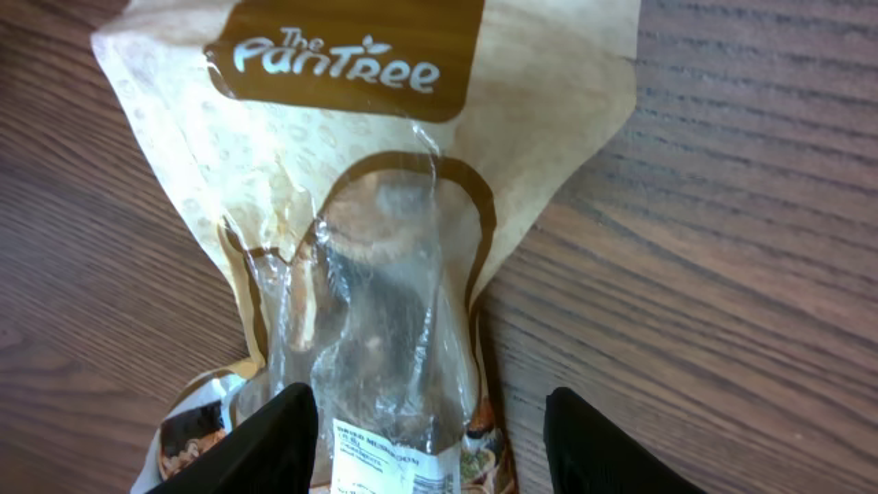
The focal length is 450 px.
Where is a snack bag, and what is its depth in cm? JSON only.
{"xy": [366, 131], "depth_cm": 11.8}
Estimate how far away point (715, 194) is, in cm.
13.5
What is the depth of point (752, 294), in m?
0.138
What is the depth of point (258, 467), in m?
0.066
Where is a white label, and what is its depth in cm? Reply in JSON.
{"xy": [379, 467], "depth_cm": 14.9}
